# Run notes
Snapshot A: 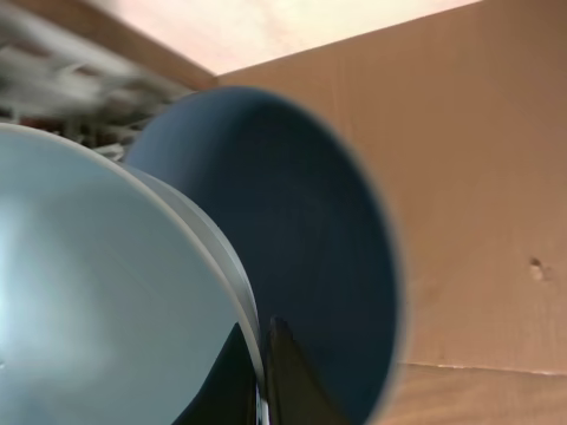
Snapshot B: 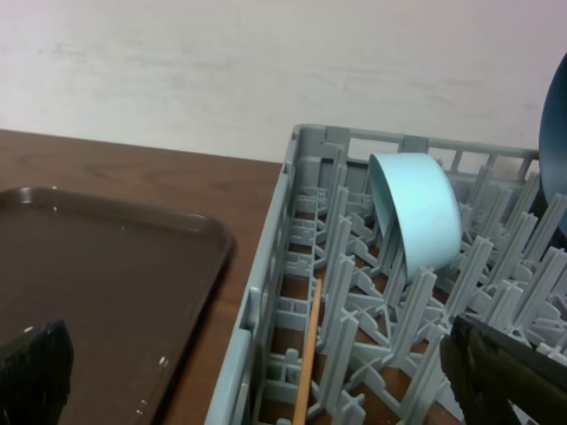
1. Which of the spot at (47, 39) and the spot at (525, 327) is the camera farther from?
the spot at (47, 39)
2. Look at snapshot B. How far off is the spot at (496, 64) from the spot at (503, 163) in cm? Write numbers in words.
fifteen centimetres
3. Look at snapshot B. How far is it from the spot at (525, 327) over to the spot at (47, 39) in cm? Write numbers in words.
seventy-two centimetres
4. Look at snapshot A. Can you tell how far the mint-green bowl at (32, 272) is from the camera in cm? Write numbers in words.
thirteen centimetres
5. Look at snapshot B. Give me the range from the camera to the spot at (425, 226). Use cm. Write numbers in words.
thirty-one centimetres
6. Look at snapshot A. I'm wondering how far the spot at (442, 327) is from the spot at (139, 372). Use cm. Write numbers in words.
forty-one centimetres
